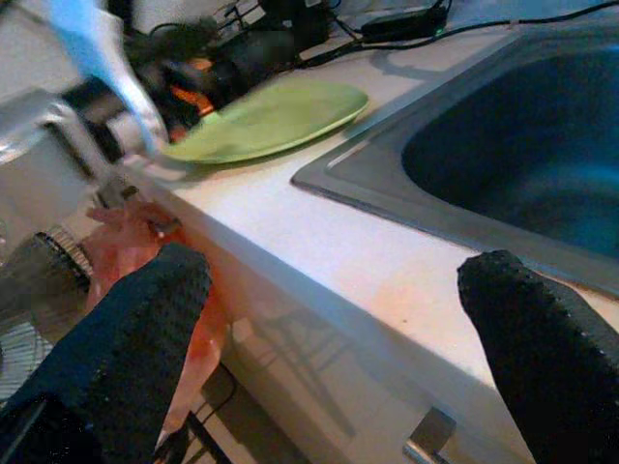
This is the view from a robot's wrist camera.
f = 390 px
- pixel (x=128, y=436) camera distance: 6 cm.
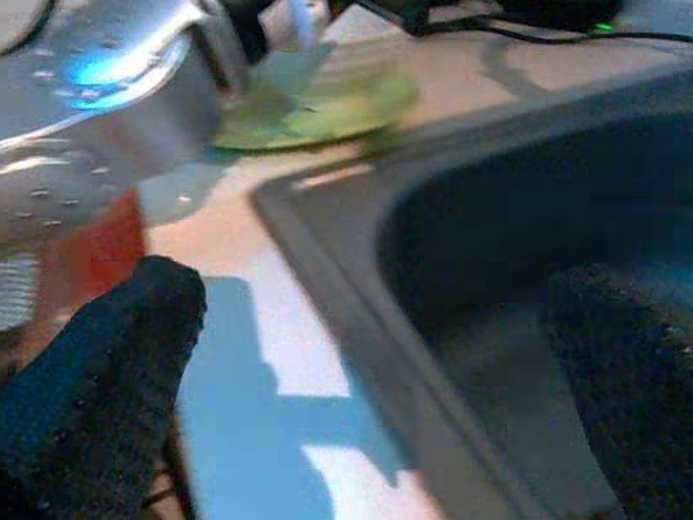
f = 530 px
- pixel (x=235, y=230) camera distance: 30 cm.
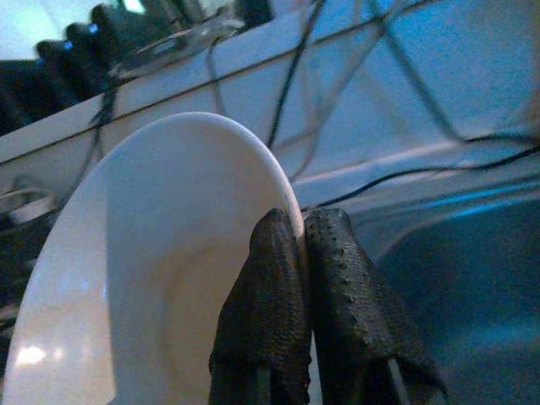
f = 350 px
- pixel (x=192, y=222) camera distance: 17 cm.
